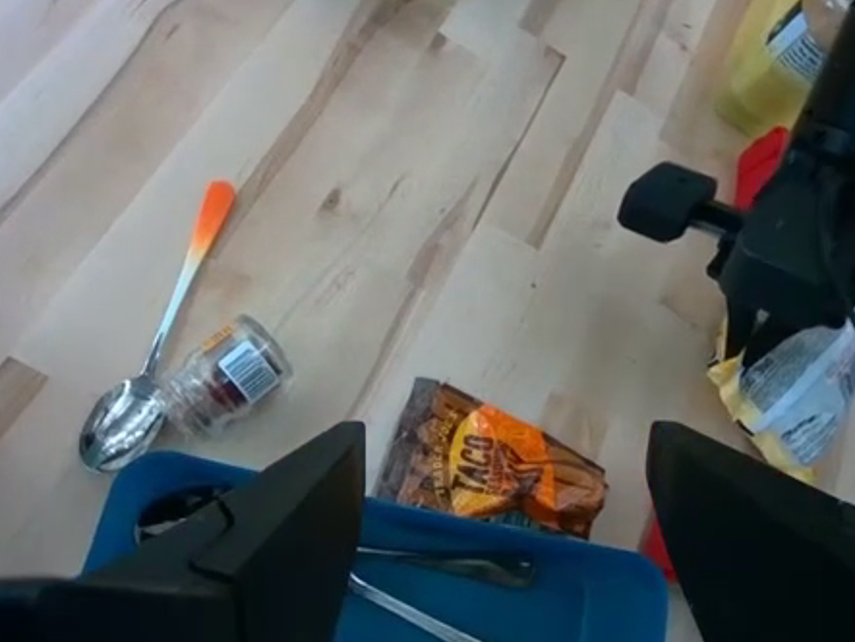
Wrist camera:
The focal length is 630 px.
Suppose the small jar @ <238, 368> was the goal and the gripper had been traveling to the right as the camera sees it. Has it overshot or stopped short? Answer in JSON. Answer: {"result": "overshot"}
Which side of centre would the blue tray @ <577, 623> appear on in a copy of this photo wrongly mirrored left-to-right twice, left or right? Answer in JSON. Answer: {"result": "right"}
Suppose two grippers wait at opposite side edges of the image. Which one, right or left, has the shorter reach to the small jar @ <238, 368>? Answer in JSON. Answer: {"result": "left"}
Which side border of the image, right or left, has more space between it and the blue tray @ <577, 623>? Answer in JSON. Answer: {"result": "left"}
